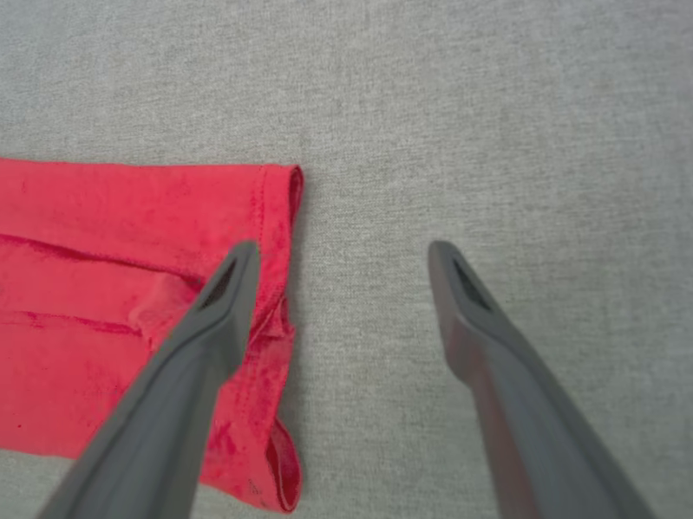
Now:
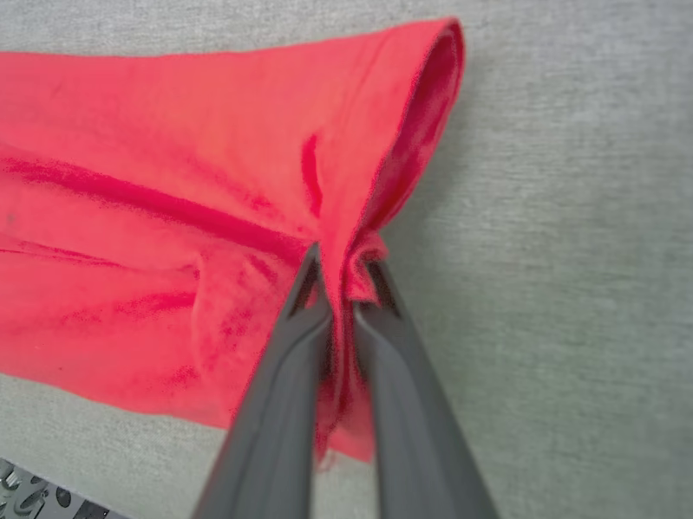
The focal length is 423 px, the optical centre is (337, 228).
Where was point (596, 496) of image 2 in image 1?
[438, 454]
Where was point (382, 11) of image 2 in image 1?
[267, 124]
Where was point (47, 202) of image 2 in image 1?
[16, 275]
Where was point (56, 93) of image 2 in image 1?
[29, 190]
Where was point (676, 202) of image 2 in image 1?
[456, 234]
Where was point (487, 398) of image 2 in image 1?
[355, 388]
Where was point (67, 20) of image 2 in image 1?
[39, 135]
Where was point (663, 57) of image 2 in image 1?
[438, 144]
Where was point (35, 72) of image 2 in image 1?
[12, 175]
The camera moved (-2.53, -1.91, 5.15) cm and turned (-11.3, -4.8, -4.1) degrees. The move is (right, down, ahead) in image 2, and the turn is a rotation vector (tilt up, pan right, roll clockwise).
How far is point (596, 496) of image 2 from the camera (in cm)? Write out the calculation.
Match in image 1: (438, 454)
Lens distortion: too large to triangulate
Estimated depth ≈ 11.2 cm
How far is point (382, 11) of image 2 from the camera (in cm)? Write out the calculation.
Match in image 1: (267, 124)
Lens distortion: small
Corrected for the turn = (267, 124) rotated by (11.3, 4.8, 4.1) degrees = (310, 27)
Parallax in x = 310 − 382 = -72 px
Pixels from centre = 310 − 337 = -27 px
Depth = (focal length × move right − pixels from centre × move ahead) / parallax = (423 × (-2.53) − (-27) × 5.15) / (-72) = (-1070.19 − (-139.05)) / (-72) = -931.14 / (-72) = 12.9 cm
